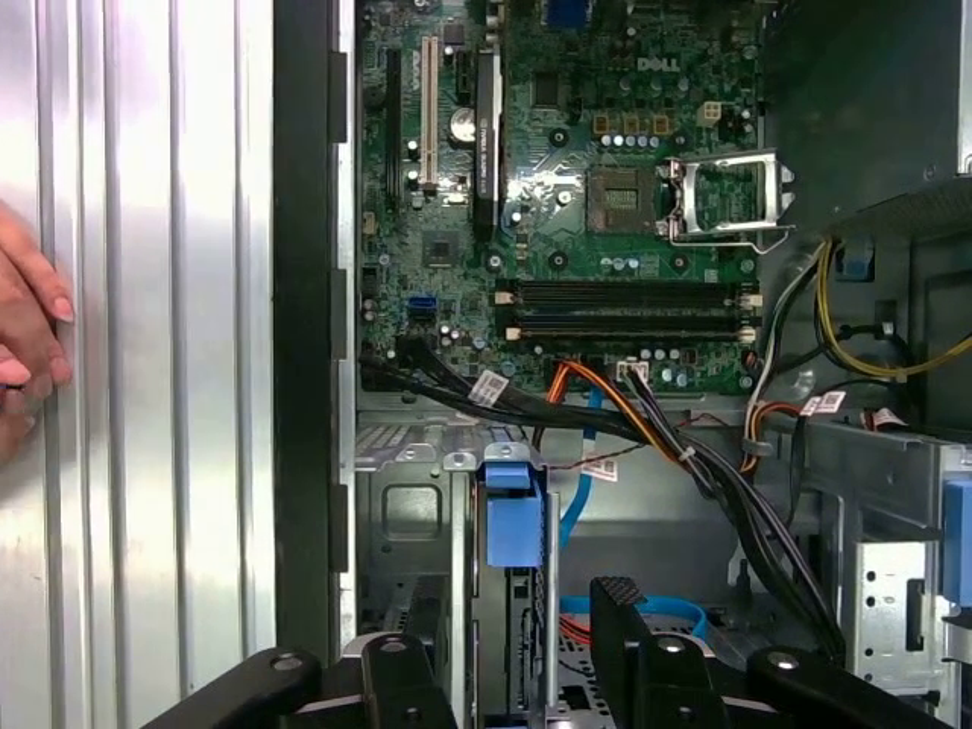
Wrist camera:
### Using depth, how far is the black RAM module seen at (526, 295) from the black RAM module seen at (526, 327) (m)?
I'd say 0.020 m.

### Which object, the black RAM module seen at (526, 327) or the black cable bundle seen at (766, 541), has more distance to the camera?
The black RAM module is the more distant one.

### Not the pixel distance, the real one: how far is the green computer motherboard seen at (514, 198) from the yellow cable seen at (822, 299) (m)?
Around 0.193 m, point to point.

